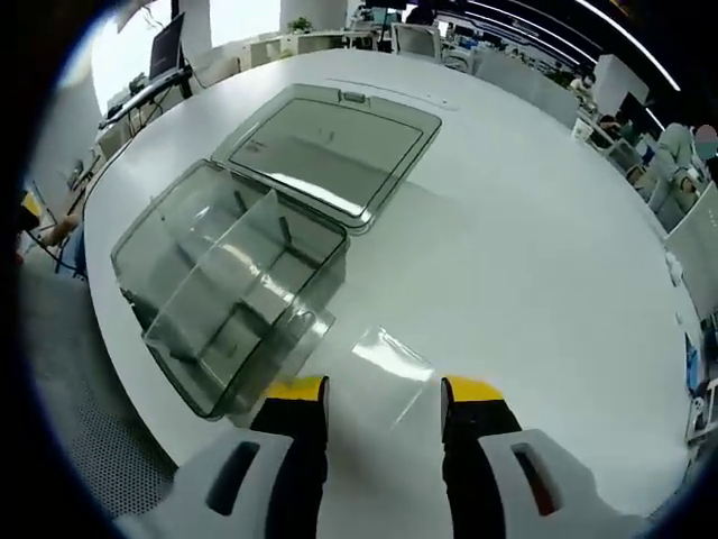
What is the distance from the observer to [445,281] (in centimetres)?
16.6

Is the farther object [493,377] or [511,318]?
[511,318]

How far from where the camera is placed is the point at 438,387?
0.128 metres

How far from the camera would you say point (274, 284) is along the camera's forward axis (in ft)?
0.490

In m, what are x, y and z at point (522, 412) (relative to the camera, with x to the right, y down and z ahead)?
(0.101, 0.096, 0.120)

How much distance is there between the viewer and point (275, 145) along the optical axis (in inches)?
6.40

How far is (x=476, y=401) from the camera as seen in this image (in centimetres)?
7.7

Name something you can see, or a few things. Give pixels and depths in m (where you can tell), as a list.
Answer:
- clear flat divider (388,350)
- clear plastic box (213,286)
- white table (540,257): 0.190 m

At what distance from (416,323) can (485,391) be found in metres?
0.070

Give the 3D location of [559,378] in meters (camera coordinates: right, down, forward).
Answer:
(0.146, 0.084, 0.133)

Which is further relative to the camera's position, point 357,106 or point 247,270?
point 357,106

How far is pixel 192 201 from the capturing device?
15.3 centimetres

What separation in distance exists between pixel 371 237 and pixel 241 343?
12.0cm

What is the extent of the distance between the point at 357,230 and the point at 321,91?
6.31 inches

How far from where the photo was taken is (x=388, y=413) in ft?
0.389

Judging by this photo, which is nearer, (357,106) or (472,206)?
(357,106)

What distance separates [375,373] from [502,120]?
0.537 meters

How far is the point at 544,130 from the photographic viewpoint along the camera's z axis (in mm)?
440
